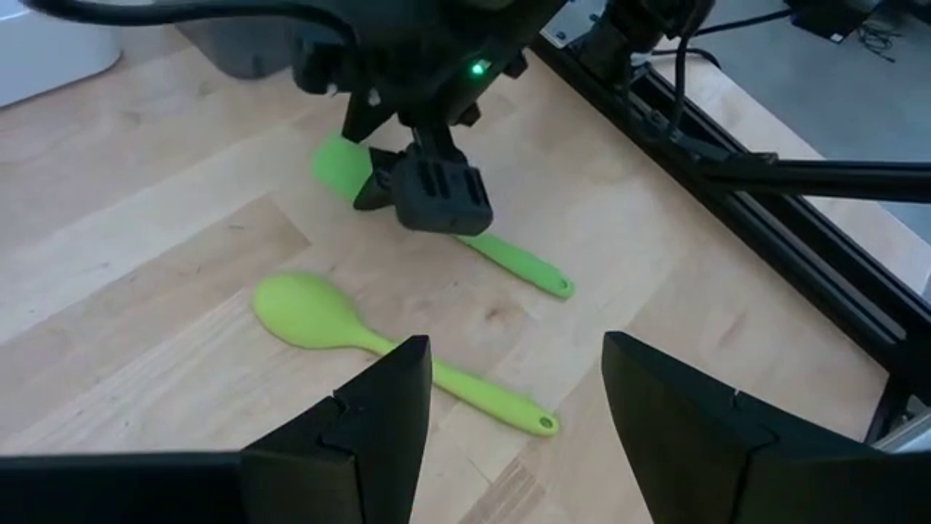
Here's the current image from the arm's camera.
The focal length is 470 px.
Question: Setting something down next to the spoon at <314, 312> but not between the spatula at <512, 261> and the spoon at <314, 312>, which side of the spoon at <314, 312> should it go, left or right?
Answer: left

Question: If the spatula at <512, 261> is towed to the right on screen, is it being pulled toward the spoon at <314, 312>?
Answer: no

